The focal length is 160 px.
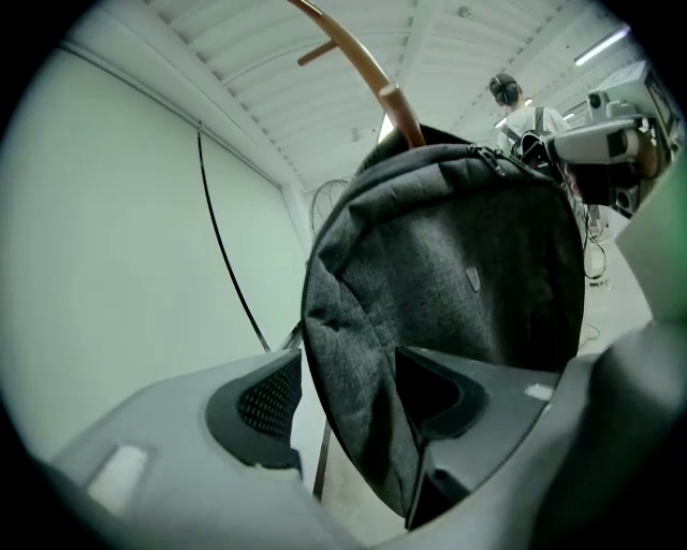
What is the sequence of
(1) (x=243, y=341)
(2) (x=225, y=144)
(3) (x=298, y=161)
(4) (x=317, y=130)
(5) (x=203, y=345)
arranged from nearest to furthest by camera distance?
1. (5) (x=203, y=345)
2. (1) (x=243, y=341)
3. (2) (x=225, y=144)
4. (4) (x=317, y=130)
5. (3) (x=298, y=161)

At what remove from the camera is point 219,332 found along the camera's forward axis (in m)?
0.72

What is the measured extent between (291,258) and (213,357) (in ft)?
5.67

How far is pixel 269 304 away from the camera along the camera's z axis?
1323 mm

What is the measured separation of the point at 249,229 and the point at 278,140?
5.264 feet

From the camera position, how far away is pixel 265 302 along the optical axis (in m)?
1.28

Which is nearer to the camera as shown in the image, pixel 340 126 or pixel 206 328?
pixel 206 328

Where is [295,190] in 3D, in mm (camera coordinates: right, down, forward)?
(-951, -1550, 2838)

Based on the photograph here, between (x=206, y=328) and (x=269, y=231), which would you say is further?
(x=269, y=231)

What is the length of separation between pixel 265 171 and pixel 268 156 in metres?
0.26

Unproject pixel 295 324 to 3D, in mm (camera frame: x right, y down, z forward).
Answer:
(-516, 560, 1593)

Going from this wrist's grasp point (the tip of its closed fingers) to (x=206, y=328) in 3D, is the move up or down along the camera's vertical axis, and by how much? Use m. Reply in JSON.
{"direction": "down", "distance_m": 0.241}

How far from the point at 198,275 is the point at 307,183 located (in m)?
3.48

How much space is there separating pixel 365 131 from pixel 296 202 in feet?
5.87

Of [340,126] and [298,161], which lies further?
[298,161]

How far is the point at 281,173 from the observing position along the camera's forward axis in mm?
2331

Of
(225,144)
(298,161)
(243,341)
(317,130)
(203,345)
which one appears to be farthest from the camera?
(298,161)

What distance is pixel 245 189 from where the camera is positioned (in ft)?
4.94

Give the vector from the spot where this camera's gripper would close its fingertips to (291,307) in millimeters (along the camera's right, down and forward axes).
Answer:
(-593, 344, 1570)

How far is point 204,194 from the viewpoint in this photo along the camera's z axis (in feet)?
2.92

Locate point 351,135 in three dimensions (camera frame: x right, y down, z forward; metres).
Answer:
(0.111, -2.394, 2.355)

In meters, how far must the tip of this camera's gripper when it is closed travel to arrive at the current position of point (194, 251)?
1.09

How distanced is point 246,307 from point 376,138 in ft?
11.53

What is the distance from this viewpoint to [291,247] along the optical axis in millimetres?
2361

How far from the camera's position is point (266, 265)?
1.51m

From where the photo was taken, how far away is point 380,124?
220.1cm
